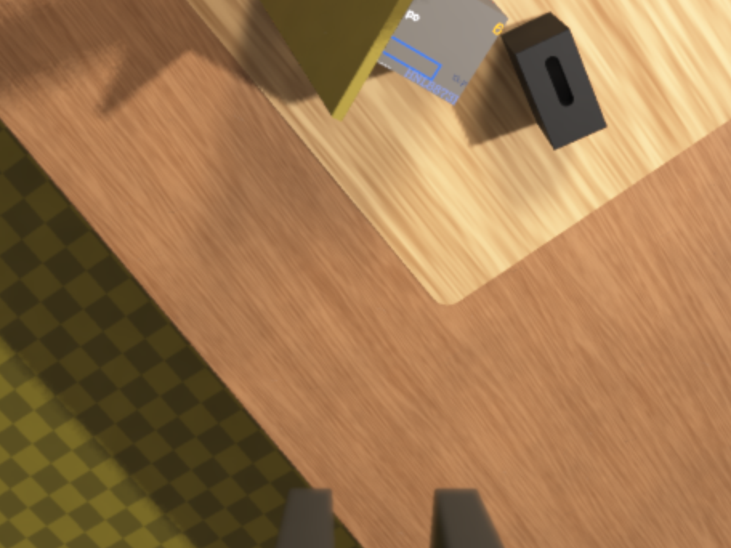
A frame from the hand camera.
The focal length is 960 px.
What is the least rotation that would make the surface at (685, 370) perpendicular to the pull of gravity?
Approximately 0°.

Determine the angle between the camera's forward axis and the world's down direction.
Approximately 24°.

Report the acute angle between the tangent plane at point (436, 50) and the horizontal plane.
Approximately 0°.

